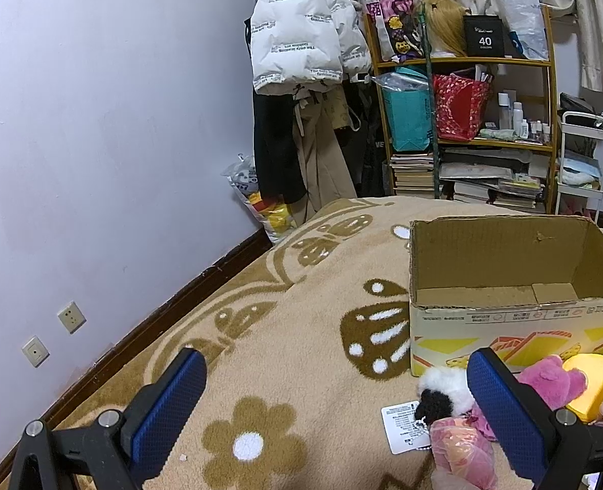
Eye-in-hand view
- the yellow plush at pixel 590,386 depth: 17.2 centimeters
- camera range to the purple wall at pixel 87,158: 86.4 centimeters
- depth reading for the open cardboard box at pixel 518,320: 20.9 centimeters
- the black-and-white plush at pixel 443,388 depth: 23.0 centimeters
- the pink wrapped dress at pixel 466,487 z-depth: 16.1 centimeters
